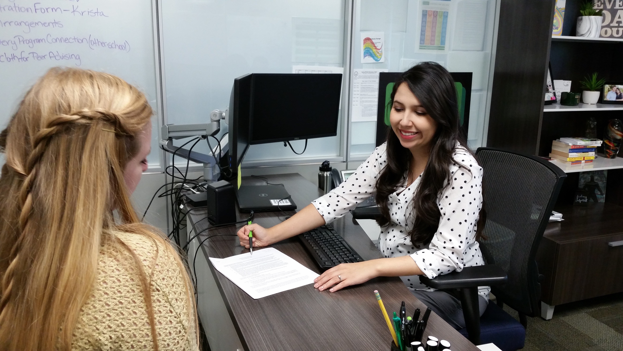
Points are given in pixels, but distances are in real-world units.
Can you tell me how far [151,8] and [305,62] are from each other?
2.77 feet

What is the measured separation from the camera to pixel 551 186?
4.70 ft

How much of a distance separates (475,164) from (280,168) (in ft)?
4.47

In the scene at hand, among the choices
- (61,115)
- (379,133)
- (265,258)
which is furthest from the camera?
(379,133)

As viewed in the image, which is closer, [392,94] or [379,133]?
[392,94]

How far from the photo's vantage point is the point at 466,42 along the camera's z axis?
2891 millimetres

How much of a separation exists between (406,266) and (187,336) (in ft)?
2.24

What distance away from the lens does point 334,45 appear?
260 centimetres

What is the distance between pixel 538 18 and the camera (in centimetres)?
256

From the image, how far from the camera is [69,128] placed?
721 millimetres

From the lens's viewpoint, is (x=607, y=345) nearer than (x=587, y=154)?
Yes

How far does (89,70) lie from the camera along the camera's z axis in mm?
815

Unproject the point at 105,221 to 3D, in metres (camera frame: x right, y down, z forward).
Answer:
(-0.36, 0.08, 0.78)

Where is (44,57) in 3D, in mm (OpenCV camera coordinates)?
(-1229, -543, 2074)

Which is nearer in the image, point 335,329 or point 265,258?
point 335,329

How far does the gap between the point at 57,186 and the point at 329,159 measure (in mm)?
2099

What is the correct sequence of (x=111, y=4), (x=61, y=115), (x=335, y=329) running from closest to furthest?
1. (x=61, y=115)
2. (x=335, y=329)
3. (x=111, y=4)

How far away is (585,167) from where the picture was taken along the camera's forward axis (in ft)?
8.76

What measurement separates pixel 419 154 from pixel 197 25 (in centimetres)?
137

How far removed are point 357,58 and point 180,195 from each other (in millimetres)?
1306

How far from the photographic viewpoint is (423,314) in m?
1.10

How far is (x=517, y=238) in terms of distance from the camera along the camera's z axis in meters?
1.54

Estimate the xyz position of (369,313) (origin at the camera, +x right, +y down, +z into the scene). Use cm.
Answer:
(14, 33, 109)
